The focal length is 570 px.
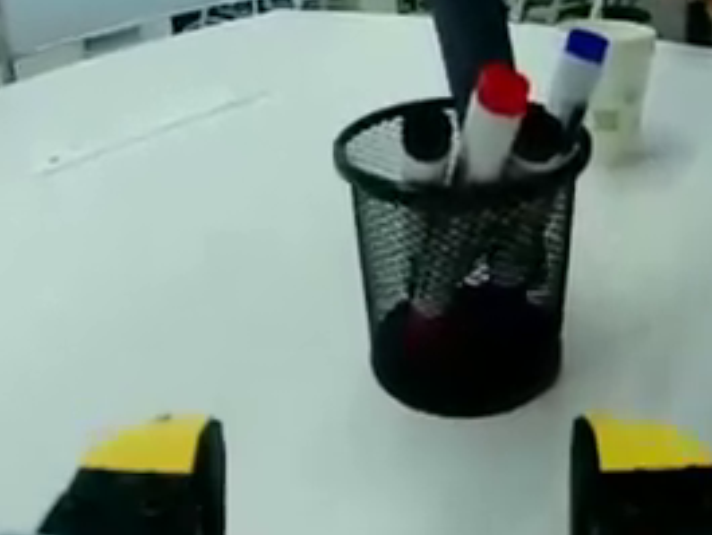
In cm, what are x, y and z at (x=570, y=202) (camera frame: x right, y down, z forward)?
(7.1, -2.0, 17.8)

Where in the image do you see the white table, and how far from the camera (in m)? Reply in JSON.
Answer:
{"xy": [1, 302], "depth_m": 0.305}

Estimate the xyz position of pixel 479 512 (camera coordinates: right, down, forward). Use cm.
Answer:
(3.9, 8.3, 17.4)

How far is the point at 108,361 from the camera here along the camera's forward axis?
257 millimetres

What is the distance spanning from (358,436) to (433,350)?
0.046 m

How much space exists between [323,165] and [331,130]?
8.1cm

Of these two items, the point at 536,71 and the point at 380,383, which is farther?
the point at 536,71

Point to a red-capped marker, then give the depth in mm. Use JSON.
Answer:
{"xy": [501, 98], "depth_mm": 135}

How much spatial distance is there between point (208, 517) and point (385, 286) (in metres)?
0.113

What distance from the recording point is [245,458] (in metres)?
0.206

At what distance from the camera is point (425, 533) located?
170 millimetres

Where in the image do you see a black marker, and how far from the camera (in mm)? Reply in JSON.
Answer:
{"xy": [460, 20], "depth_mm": 167}

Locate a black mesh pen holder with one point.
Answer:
(460,275)

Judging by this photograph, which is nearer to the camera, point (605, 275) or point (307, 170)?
point (605, 275)

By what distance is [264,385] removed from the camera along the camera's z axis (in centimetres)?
23.8

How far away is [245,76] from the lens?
0.704m

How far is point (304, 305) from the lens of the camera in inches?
11.20

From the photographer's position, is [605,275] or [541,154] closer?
[541,154]

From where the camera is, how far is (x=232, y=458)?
0.676 feet

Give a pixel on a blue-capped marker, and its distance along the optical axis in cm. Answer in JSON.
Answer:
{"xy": [581, 65], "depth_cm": 16.1}

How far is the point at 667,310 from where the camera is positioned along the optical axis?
0.238 meters

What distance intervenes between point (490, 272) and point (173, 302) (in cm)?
18.7
